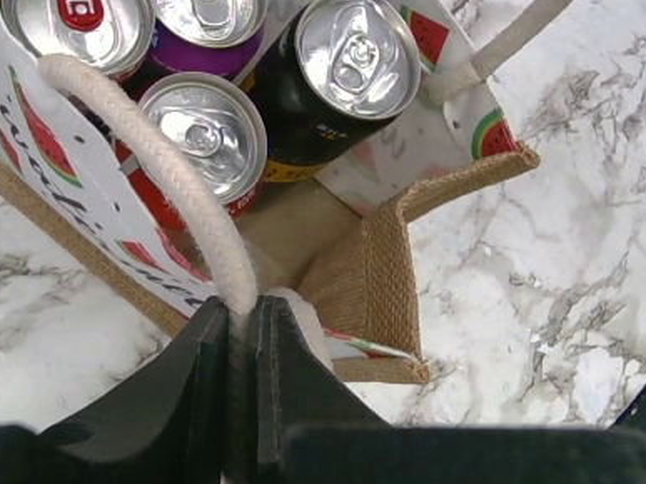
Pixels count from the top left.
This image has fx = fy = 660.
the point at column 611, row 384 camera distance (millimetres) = 478
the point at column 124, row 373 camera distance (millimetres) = 329
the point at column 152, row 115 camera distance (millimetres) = 240
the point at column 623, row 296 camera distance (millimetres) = 501
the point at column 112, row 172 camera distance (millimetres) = 203
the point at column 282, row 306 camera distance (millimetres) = 134
